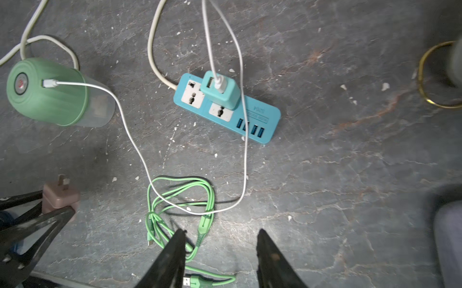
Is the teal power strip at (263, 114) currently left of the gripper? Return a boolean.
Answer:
false
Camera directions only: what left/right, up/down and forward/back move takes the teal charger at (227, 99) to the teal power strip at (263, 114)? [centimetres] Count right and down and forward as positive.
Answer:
5.1, 1.0, 3.4
